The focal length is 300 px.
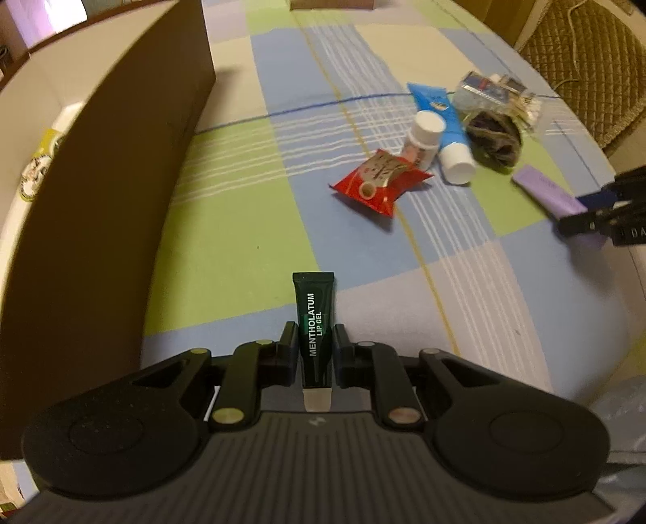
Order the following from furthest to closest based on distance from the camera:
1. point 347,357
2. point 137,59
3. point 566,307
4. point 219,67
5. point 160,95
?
1. point 219,67
2. point 566,307
3. point 160,95
4. point 137,59
5. point 347,357

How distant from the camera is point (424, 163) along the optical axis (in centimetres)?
22.3

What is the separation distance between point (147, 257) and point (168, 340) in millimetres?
59

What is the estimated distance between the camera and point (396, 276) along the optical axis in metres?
0.199

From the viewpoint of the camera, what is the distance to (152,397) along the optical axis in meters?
0.061

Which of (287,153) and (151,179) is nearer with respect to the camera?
(151,179)

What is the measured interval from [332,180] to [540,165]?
0.237m

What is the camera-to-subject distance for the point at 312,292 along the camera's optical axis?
16.1 centimetres

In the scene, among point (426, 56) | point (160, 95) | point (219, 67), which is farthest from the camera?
point (426, 56)

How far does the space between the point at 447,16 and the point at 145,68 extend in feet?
1.755

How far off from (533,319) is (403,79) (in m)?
0.277

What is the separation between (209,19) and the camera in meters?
0.341

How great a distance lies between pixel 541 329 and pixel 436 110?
217mm

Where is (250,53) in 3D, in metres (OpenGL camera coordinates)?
(-0.080, 0.245, -0.296)

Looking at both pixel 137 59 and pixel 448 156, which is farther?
pixel 448 156

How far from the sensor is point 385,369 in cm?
8.3

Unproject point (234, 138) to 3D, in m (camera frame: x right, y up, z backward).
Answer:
(-0.072, 0.104, -0.243)

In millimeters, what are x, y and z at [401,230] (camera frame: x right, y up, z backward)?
(62, 19, -213)

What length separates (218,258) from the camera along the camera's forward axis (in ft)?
0.655

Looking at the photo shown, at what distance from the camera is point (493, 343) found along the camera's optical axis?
0.182 metres

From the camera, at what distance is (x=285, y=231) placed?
0.209m

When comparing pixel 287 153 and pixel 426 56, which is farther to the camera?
pixel 426 56

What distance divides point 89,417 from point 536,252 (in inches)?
11.67
